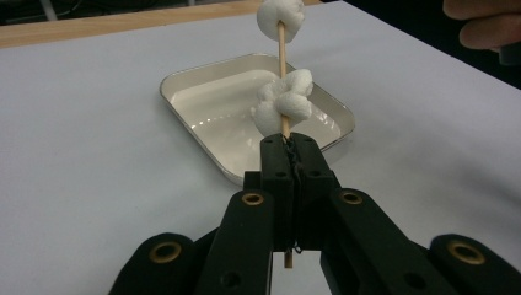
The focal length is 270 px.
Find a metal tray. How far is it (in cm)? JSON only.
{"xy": [209, 92], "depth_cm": 27.8}
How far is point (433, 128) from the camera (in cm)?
30.5
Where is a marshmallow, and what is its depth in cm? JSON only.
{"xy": [288, 14], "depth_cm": 16.4}
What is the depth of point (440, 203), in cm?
23.2
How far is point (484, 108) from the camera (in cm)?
35.7
